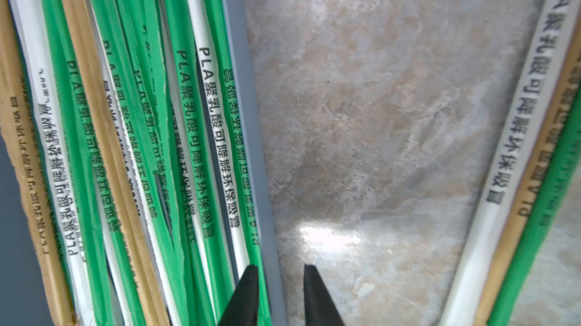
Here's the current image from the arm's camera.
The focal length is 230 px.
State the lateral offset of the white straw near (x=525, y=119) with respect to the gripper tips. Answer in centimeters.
9.8 cm to the right.
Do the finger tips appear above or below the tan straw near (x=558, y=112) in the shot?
Below.
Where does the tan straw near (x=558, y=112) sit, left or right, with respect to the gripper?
Right.
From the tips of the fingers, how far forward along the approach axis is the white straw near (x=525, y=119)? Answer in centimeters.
2.9 cm.
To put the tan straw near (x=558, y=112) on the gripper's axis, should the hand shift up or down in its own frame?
Up.
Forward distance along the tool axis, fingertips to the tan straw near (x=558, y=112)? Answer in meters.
0.028 m.
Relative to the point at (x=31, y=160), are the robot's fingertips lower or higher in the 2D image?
Lower.
